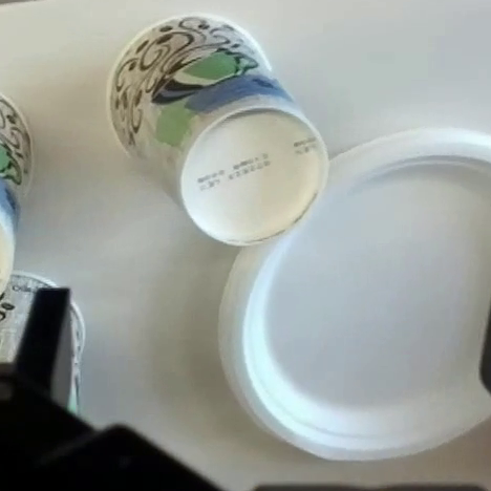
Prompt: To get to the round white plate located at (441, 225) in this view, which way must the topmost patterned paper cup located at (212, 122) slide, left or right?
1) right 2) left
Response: 1) right

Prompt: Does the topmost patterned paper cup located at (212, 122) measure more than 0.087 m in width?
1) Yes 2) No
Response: 2) No

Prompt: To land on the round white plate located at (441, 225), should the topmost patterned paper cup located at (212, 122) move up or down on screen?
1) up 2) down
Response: 2) down

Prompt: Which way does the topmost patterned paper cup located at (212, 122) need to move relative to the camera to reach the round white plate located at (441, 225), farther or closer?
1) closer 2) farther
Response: 2) farther

